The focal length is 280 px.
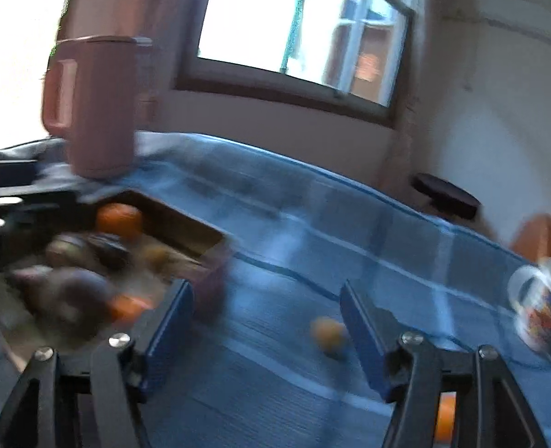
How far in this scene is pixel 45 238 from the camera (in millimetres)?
193

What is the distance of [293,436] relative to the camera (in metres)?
0.139

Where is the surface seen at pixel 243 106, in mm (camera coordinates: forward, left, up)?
(1291, 155, 577)

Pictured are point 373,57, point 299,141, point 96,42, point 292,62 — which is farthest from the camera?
point 373,57

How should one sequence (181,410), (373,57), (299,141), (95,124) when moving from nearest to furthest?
(181,410) < (95,124) < (299,141) < (373,57)

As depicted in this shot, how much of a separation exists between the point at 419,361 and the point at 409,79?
2.504m

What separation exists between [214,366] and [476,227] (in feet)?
8.378

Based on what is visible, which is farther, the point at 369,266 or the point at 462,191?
the point at 462,191

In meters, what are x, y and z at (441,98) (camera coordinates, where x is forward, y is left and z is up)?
(2.021, -1.515, 1.103)

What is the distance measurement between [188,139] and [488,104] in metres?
2.459

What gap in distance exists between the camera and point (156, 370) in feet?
0.229

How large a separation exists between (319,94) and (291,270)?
5.277 ft

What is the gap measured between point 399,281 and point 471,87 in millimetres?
2464

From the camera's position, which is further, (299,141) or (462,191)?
(462,191)

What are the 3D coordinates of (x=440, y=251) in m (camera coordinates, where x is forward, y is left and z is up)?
(0.348, -0.234, -0.041)

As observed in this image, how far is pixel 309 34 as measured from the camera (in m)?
1.385

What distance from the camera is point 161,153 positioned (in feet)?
1.525

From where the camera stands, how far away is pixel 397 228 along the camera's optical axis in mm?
373

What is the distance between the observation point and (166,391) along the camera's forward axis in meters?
0.146

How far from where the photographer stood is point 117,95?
34.5 cm

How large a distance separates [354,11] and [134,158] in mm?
1863

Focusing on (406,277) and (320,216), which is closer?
(406,277)

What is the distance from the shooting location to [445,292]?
31.2 cm
